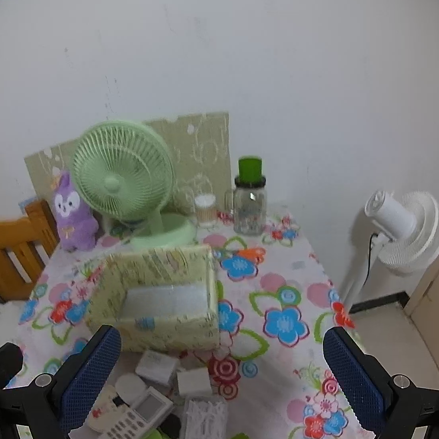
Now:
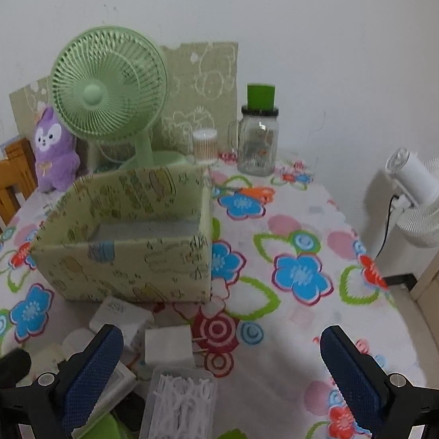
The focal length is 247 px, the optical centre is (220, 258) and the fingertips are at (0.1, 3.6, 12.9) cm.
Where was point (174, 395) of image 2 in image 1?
[200, 413]
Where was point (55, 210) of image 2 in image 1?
[96, 285]
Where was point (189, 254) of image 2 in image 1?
[205, 324]
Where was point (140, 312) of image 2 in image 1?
[171, 360]
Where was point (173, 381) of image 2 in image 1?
[198, 404]
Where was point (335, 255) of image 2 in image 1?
[312, 304]
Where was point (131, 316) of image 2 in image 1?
[165, 363]
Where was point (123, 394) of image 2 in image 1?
[165, 415]
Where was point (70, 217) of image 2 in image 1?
[107, 289]
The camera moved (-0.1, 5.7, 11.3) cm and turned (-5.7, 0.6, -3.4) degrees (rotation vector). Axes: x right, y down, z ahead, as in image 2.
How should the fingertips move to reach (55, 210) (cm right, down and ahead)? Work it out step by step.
Same point in image 1: (96, 285)
Lens distortion: too large to triangulate
Depth ≈ 25.1 cm
Right of the camera ≈ -20.4 cm
Down from the camera ≈ -5.9 cm
Offset = (right, down, depth) − fingertips = (-20.4, -5.9, 25.1) − (0.1, 3.6, 12.9) = (-20.5, -9.5, 12.2) cm
Between the fingers? no
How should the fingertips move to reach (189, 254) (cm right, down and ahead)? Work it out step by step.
Same point in image 1: (205, 324)
Lens distortion: too large to triangulate
Depth ≈ 21.5 cm
Right of the camera = (x − centre x) × depth / focal length = (189 − 220) × 21.5 / 247 = -2.7 cm
Down from the camera = (y − centre y) × depth / focal length = (254 − 258) × 21.5 / 247 = -0.3 cm
Offset = (right, down, depth) − fingertips = (-2.7, -0.3, 21.5) − (0.1, 3.6, 12.9) = (-2.8, -3.9, 8.6) cm
Between the fingers? no
